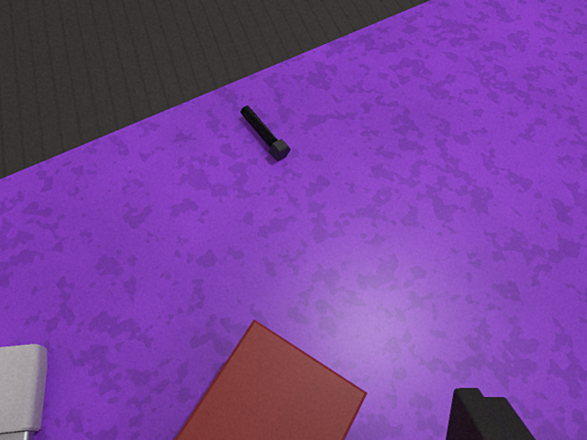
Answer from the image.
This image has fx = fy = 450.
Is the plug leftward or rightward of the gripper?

left

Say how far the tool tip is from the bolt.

4.9 inches

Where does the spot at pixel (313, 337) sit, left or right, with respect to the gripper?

right

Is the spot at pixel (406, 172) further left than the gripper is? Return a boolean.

false

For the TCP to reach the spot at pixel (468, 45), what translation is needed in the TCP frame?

right 4.6 inches, then up 3.1 inches, then forward 6.9 inches

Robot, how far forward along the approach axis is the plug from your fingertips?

1.4 inches

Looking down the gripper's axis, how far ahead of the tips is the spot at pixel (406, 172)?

4.5 inches

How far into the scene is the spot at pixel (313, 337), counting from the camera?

6.2 inches

